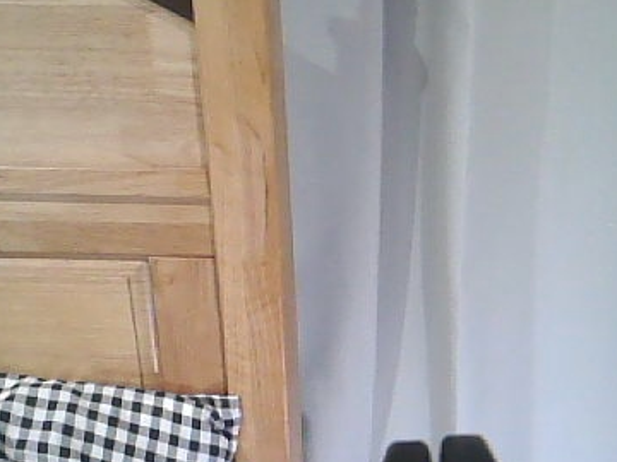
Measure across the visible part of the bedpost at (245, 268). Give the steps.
True size ≈ 7.1 cm
Opposite edges: (219, 270), (292, 265)
Apparent size = √((292 - 219)² + (270 - 265)²) = 73 px
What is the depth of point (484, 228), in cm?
86.4
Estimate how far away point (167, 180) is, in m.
0.78
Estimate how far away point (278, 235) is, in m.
0.79
